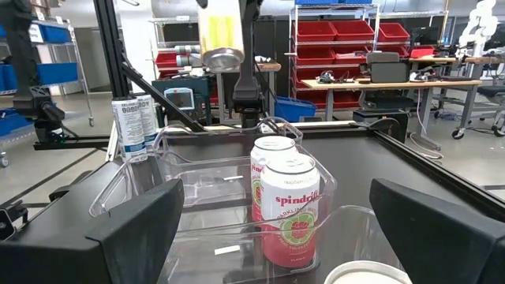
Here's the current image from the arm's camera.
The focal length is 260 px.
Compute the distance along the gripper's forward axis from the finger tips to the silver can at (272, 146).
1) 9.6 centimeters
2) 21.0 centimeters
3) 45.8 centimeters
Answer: 2) 21.0 centimeters
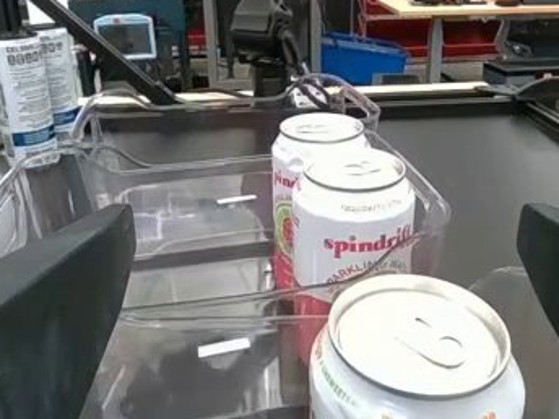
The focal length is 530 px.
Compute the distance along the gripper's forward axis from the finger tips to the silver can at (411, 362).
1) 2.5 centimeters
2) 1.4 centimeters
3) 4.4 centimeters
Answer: 1) 2.5 centimeters
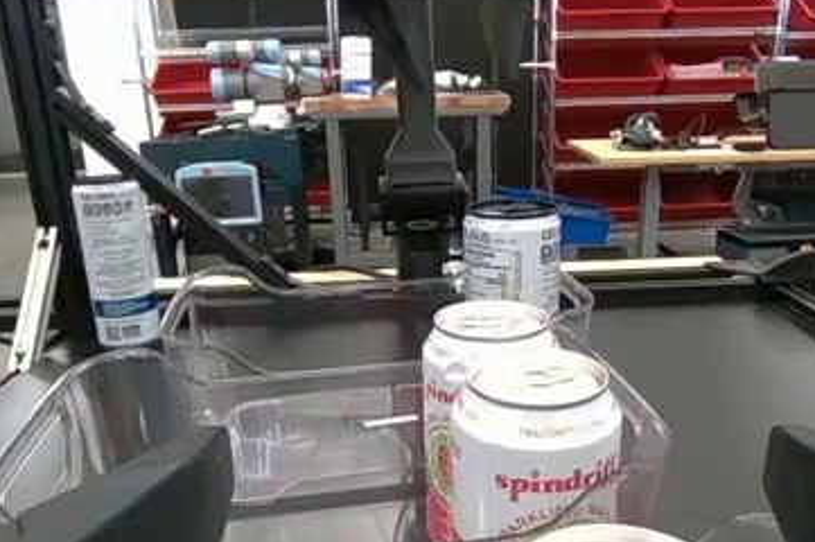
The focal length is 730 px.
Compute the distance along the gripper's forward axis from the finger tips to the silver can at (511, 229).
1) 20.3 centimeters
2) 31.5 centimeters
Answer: 2) 31.5 centimeters
